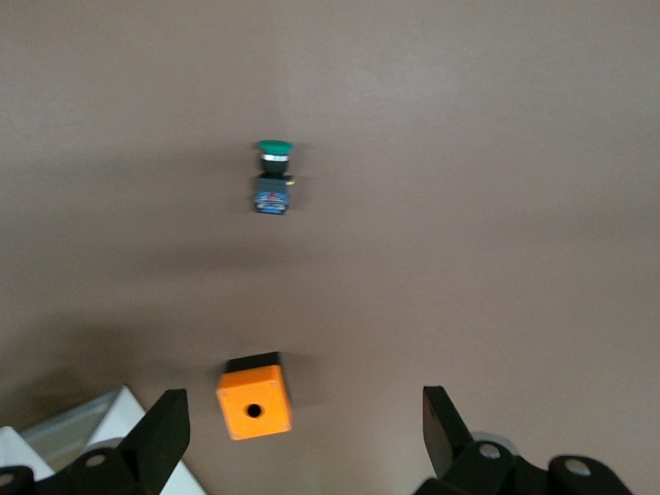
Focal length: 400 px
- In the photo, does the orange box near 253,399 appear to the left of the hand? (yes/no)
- yes
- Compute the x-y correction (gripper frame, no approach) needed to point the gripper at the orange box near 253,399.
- 8.2 cm to the left and 15.9 cm down
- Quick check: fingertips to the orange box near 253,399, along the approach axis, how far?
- 30.3 cm
